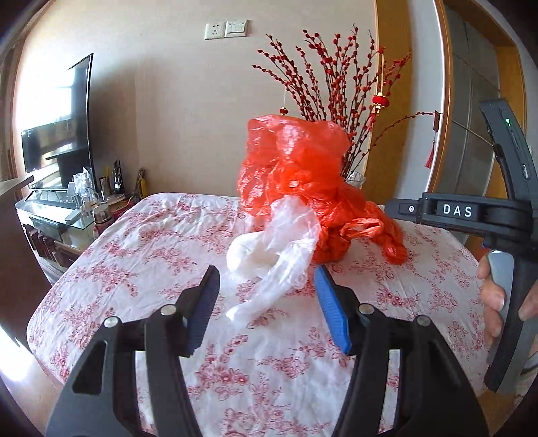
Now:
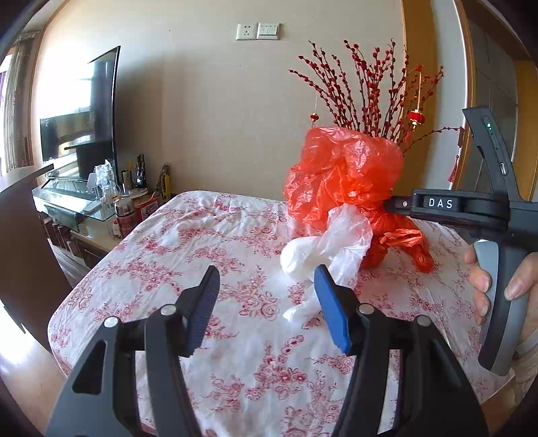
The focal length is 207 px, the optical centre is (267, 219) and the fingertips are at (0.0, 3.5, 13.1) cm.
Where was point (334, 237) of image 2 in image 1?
[278, 231]
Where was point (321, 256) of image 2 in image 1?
[268, 252]
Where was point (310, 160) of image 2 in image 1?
[257, 152]
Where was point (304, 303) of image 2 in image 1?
[247, 301]
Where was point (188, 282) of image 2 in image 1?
[143, 282]
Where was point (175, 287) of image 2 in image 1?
[130, 288]
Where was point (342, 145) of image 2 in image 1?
[276, 132]
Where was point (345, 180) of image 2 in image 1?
[286, 169]
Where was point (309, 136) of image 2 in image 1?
[250, 128]
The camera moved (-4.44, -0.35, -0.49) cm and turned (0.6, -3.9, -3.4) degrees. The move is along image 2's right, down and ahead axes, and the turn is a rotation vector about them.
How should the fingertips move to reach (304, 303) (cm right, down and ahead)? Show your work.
In image 1: (247, 301)
Lens distortion: too large to triangulate
Estimated depth ≈ 18.0 cm
Right of the camera ≈ 3.5 cm
Down from the camera ≈ 7.8 cm
From the fingertips = (right, down, depth) - fingertips = (3.5, 7.8, 18.0) - (0.0, 3.5, 13.1) = (3.5, 4.3, 4.9) cm
Would closing now pinch that exact spot? no
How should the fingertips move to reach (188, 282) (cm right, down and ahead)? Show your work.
In image 1: (143, 282)
Lens distortion: too large to triangulate
Estimated depth ≈ 20.6 cm
Right of the camera ≈ -8.6 cm
Down from the camera ≈ 6.8 cm
From the fingertips = (right, down, depth) - fingertips = (-8.6, 6.8, 20.6) - (0.0, 3.5, 13.1) = (-8.6, 3.3, 7.5) cm
Would closing now pinch that exact spot? no
